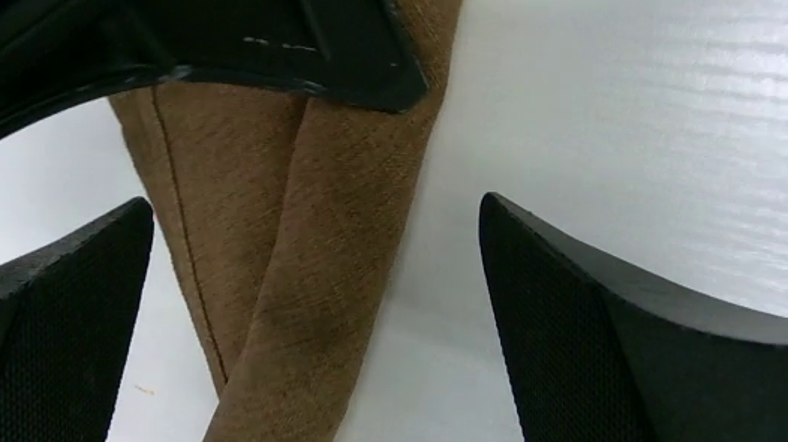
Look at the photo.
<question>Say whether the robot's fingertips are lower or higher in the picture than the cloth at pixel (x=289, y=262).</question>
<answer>Higher.</answer>
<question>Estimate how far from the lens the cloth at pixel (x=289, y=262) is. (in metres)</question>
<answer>About 0.184 m.</answer>
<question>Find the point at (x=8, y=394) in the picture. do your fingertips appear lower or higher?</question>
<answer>Higher.</answer>
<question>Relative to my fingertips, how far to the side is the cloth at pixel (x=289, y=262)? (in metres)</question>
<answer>0.007 m left.</answer>
